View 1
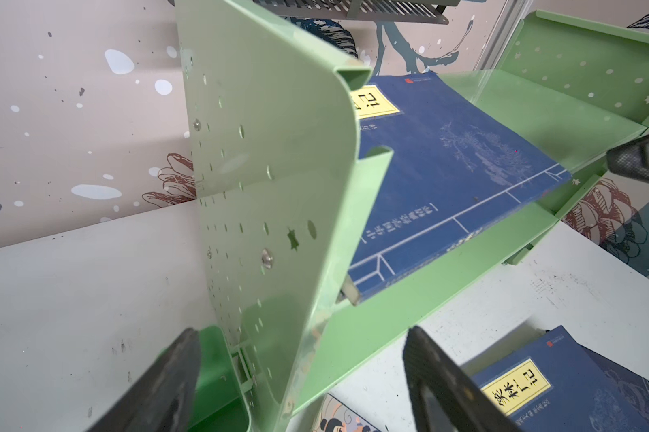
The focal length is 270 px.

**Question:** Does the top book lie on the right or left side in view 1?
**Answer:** right

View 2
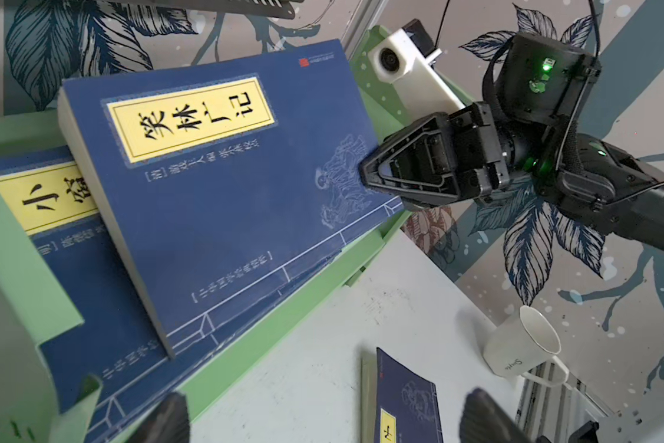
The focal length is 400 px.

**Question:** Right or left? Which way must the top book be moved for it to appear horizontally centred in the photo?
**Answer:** right

